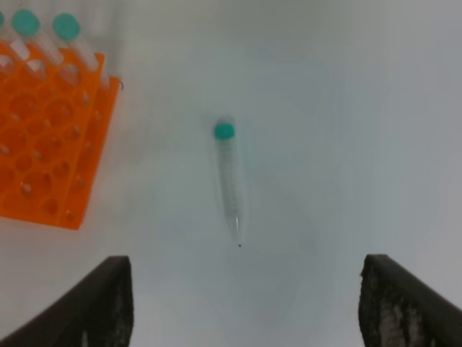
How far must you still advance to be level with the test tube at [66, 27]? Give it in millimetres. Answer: 299 millimetres
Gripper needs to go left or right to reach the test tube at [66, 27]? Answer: left
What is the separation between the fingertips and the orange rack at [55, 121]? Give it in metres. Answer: 0.363 metres
